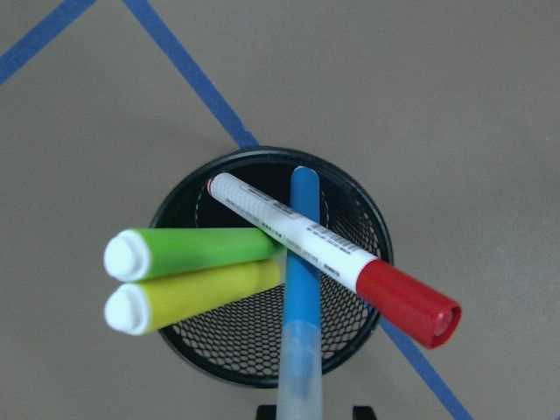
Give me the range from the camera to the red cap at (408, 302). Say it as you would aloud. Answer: twelve centimetres
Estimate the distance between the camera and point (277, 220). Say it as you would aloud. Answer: seventeen centimetres
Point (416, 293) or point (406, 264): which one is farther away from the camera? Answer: point (406, 264)
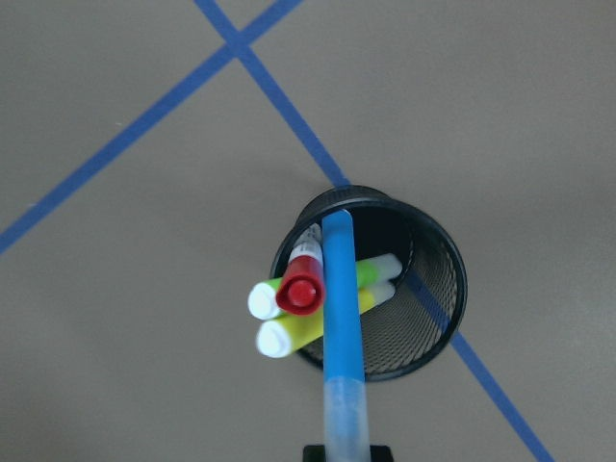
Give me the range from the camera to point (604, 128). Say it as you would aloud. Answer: twenty-eight centimetres
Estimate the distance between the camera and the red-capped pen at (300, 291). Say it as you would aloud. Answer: seventeen centimetres
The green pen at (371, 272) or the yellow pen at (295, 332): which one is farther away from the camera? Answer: the green pen
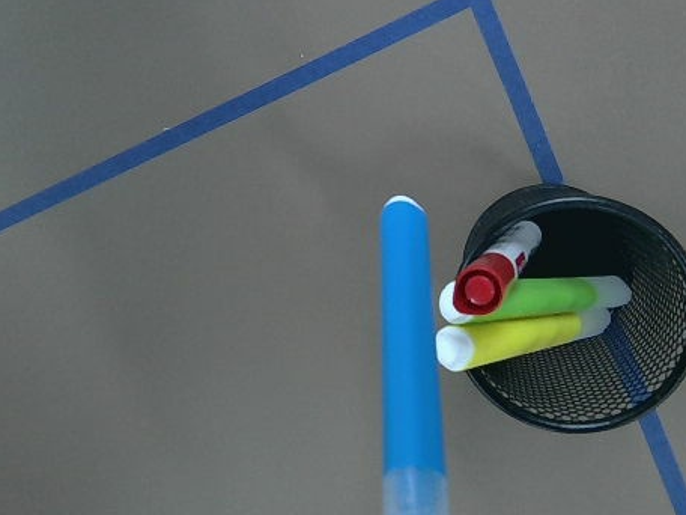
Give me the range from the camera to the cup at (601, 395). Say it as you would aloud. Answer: twenty-eight centimetres
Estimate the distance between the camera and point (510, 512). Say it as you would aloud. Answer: thirty-seven centimetres
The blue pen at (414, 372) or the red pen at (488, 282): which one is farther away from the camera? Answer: the red pen
